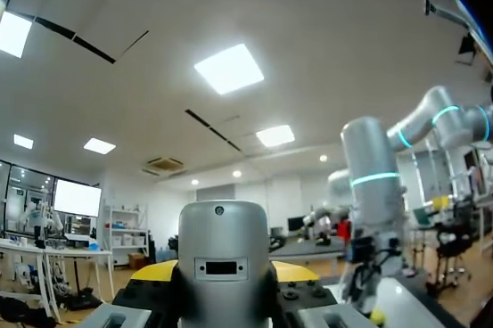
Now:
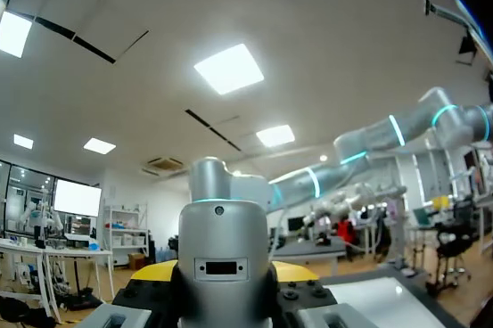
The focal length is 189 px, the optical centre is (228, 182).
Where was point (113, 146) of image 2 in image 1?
[113, 146]
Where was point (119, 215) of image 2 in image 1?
[119, 215]
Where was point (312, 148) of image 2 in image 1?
[312, 148]
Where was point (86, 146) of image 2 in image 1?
[85, 146]
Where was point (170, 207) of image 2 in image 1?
[170, 207]
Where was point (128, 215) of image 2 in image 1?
[128, 215]
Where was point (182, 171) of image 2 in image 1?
[182, 171]
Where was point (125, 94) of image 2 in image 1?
[125, 95]
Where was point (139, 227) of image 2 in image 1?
[139, 227]
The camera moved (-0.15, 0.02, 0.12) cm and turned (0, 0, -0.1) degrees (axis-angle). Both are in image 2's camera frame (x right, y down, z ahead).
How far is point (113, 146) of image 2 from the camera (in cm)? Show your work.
Same point in image 1: (113, 146)
Lens distortion: too large to triangulate
Depth ~ 326.7 cm
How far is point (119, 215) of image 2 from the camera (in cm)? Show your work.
Same point in image 1: (119, 215)
Lens distortion: too large to triangulate
Depth ~ 432.5 cm
